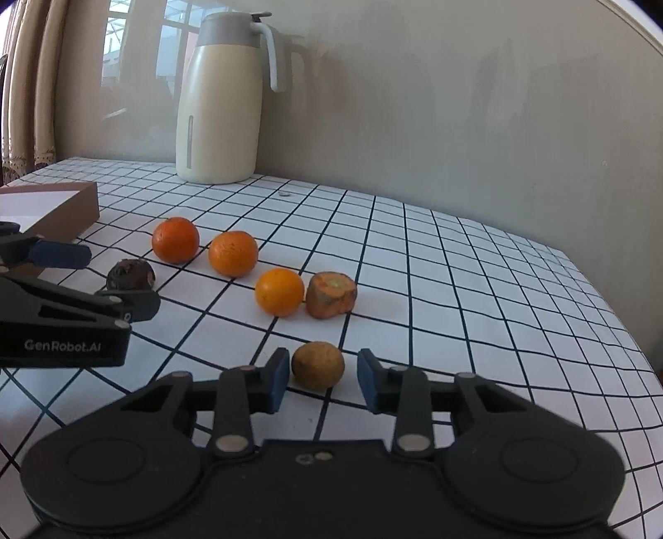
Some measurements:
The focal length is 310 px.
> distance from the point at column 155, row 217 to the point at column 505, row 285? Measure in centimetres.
Estimated: 41.3 centimetres.
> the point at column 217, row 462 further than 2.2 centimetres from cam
yes
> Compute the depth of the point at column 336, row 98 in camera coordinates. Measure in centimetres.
Maybe 43.9 centimetres.
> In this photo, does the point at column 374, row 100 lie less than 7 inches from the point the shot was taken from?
no
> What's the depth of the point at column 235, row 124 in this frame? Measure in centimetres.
I'd say 39.5 centimetres.
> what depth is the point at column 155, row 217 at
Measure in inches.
The point at column 155, row 217 sits about 12.7 inches away.
